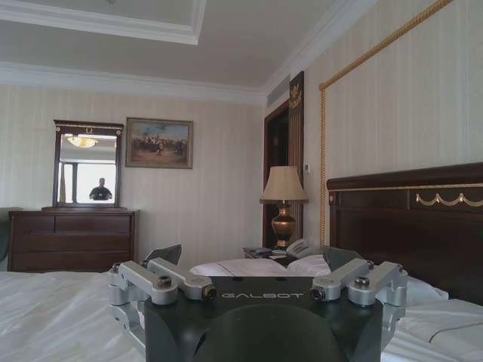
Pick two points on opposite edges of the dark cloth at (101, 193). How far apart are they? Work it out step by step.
True size ≈ 22.4 cm
Opposite edges: (90, 193), (110, 193)
Size in pixels = 110 - 90 = 20 px
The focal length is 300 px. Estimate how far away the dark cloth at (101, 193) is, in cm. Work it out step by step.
Depth = focal length × true size / size in pixels = 300 × 22.4 / 20 = 336.0 cm
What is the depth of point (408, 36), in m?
1.549
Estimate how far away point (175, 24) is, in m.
2.658
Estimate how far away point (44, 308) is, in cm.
107.1
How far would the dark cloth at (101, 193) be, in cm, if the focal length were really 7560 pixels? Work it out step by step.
Depth = focal length × true size / size in pixels = 7560 × 22.4 / 20 = 8467.2 cm
